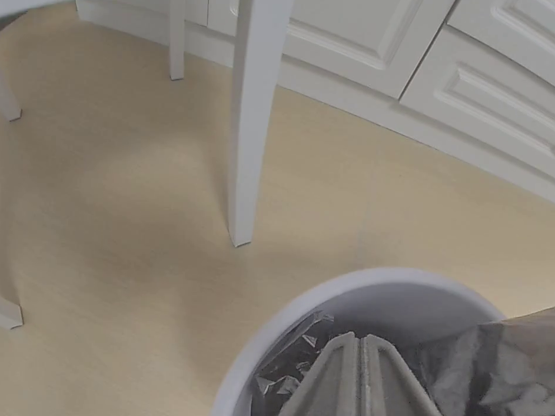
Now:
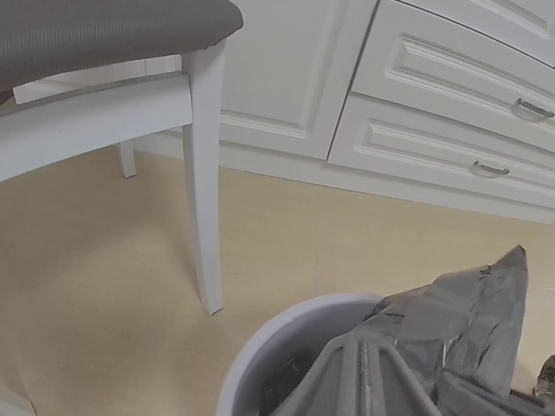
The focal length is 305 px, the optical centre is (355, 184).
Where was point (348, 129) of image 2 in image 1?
[432, 69]
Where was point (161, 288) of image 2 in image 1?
[187, 206]
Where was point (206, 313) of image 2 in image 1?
[231, 245]
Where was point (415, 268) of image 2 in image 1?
[469, 243]
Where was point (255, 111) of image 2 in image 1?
[329, 27]
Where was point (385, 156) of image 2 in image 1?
[466, 109]
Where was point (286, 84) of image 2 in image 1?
[372, 1]
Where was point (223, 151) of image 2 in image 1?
[284, 67]
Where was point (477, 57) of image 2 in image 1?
out of view
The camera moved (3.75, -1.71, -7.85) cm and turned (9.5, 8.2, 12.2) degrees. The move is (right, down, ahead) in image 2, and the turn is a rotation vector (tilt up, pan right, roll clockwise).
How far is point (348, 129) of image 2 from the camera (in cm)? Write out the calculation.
Match in image 1: (432, 69)
Lens distortion: too large to triangulate
Depth ~ 63.2 cm
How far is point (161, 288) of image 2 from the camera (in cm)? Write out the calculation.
Match in image 1: (187, 206)
Lens distortion: too large to triangulate
Depth ~ 43.3 cm
